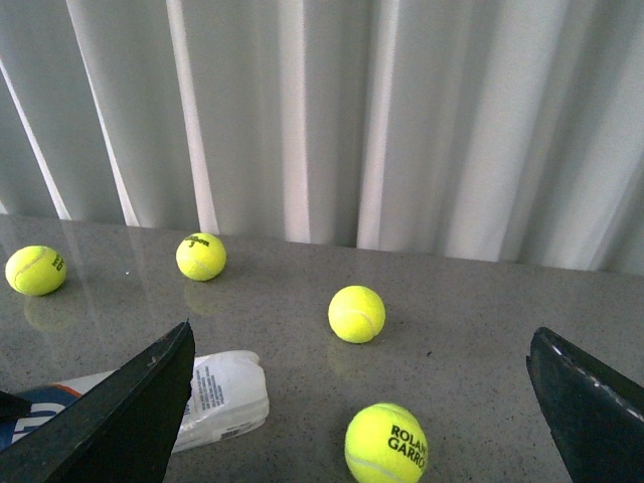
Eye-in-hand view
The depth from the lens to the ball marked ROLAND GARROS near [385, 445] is 30.0 cm.
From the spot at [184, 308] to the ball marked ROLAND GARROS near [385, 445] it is 33.6 cm.
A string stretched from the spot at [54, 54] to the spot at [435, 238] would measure 65.7 cm.
